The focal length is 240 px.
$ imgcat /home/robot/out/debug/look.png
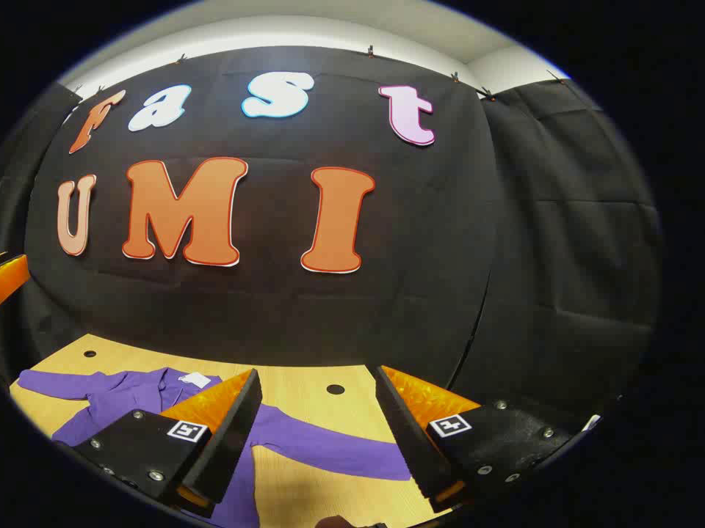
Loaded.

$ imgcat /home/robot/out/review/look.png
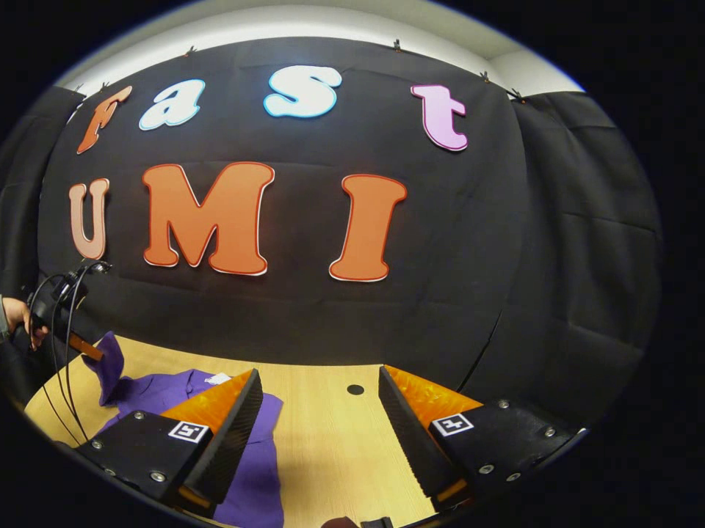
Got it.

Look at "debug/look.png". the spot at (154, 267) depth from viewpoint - 45.7 cm
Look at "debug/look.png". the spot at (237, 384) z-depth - 10.5 cm
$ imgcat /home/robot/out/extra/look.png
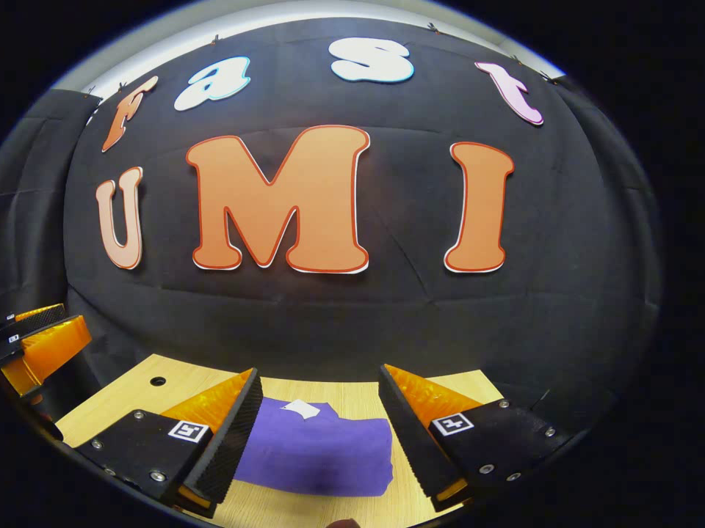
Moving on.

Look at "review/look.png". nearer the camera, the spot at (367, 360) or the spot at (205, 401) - the spot at (205, 401)
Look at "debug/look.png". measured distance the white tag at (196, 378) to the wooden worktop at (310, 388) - 33.1 cm
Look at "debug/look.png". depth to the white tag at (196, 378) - 47.3 cm
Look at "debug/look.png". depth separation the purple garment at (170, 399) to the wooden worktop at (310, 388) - 24.0 cm
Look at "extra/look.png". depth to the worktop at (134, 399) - 29.8 cm
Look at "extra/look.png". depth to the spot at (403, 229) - 41.9 cm
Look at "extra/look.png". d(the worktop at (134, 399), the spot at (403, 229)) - 79.2 cm
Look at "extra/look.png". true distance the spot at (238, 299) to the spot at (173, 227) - 23.6 cm
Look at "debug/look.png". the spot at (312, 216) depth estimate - 55.7 cm
